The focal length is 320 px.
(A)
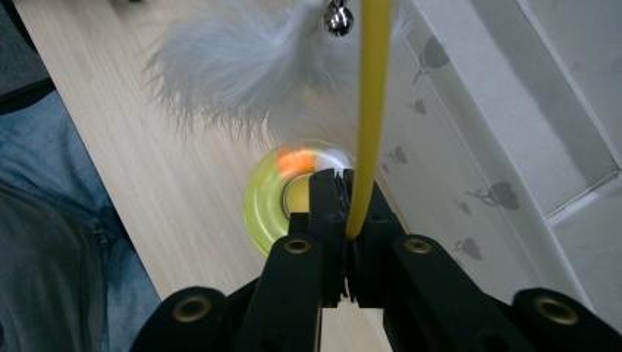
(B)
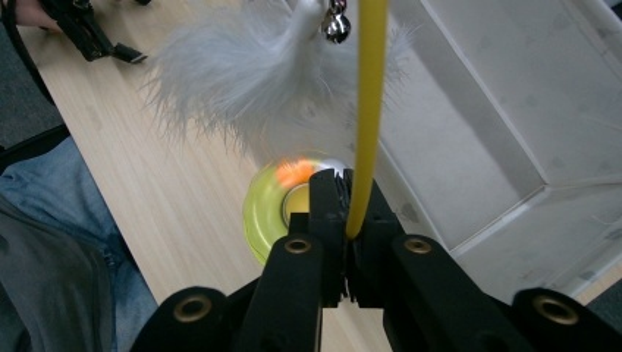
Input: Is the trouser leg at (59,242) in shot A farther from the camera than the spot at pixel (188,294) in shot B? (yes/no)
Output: Yes.
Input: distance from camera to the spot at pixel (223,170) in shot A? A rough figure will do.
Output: 364 mm.
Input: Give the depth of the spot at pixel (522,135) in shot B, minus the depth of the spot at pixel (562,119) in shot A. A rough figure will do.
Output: 76 mm.
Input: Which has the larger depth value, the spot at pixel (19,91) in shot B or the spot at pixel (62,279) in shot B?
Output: The spot at pixel (19,91) in shot B.
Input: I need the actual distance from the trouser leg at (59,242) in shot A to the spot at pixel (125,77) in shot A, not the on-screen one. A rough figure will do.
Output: 195 mm.
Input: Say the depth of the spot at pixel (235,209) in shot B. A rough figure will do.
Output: 435 mm.
